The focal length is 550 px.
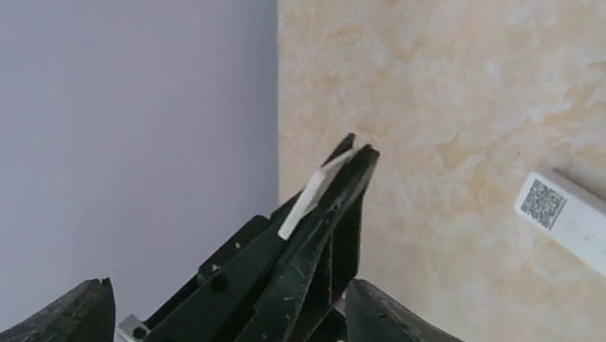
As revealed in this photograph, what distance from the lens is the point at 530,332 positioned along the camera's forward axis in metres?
0.438

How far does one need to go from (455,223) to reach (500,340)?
0.344ft

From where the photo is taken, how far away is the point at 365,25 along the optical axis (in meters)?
0.605

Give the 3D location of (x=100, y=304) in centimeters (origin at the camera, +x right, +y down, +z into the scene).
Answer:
(-4.7, 3.1, 12.2)

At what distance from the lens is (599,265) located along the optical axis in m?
0.370

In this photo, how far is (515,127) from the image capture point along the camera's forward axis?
1.473 ft

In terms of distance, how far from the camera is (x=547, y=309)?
1.396 feet

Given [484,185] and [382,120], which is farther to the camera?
[382,120]

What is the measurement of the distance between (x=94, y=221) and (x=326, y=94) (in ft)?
1.147

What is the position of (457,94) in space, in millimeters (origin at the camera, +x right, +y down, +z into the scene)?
(131, -65, 499)

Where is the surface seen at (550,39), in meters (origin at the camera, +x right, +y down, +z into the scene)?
(0.176, -0.093, 0.422)

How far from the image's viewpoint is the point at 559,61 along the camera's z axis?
416 mm

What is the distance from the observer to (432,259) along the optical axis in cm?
52.8

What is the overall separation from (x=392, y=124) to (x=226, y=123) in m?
0.309

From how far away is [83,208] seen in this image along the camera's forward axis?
70.7 cm

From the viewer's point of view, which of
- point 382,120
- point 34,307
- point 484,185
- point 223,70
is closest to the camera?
point 484,185

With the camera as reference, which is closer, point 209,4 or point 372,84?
point 372,84

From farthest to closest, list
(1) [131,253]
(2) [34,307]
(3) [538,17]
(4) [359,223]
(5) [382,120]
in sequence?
1. (1) [131,253]
2. (2) [34,307]
3. (5) [382,120]
4. (3) [538,17]
5. (4) [359,223]

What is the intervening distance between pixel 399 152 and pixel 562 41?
0.615 feet

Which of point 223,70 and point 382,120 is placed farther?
point 223,70

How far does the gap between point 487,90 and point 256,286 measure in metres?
0.319

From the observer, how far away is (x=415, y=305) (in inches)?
21.61

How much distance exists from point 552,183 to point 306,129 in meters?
0.365
